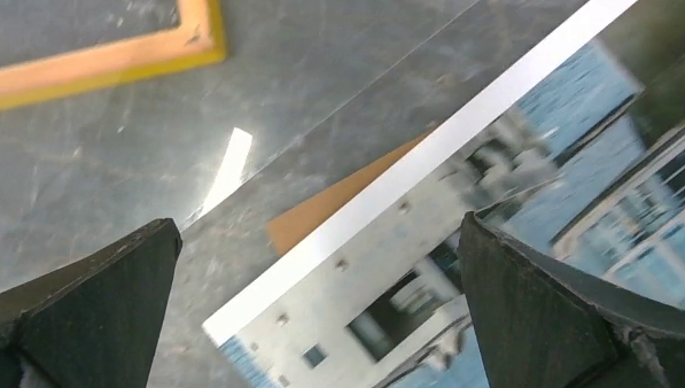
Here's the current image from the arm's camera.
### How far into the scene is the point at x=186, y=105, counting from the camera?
10.1 in

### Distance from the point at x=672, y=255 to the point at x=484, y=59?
4.8 in

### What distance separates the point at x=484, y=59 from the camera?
9.5 in

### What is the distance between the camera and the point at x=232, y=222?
10.0 in

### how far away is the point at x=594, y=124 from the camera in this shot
9.2 in

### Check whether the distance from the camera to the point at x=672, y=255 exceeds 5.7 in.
Yes

